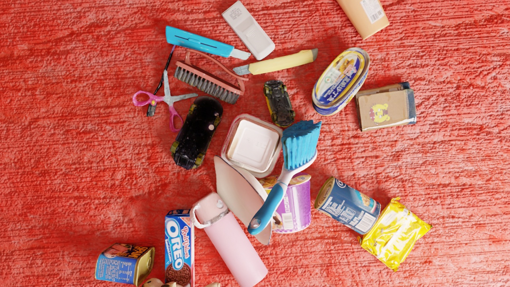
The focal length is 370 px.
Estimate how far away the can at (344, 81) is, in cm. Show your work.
Opposite edges: (365, 51), (316, 111)
Real size ≈ 15.8 cm
Size in the image = sqrt((365 - 316)^2 + (111 - 51)^2) = 77 px
Distance from the camera = focal length * real size / size in the image = 370 * 15.8 / 77 = 75.9 cm
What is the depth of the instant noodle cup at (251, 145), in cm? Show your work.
Opposite edges: (227, 134), (279, 156)
Real size ≈ 10.9 cm
Size in the image = sqrt((279 - 227)^2 + (156 - 134)^2) = 56 px
Distance from the camera = focal length * real size / size in the image = 370 * 10.9 / 56 = 72.0 cm
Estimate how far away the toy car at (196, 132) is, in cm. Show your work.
Opposite edges: (213, 98), (180, 166)
Real size ≈ 15.7 cm
Size in the image = sqrt((213 - 180)^2 + (166 - 98)^2) = 76 px
Distance from the camera = focal length * real size / size in the image = 370 * 15.7 / 76 = 76.4 cm
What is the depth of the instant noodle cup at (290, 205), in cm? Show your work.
Opposite edges: (277, 175), (278, 233)
Real size ≈ 11.5 cm
Size in the image = sqrt((278 - 277)^2 + (233 - 175)^2) = 58 px
Distance from the camera = focal length * real size / size in the image = 370 * 11.5 / 58 = 73.4 cm
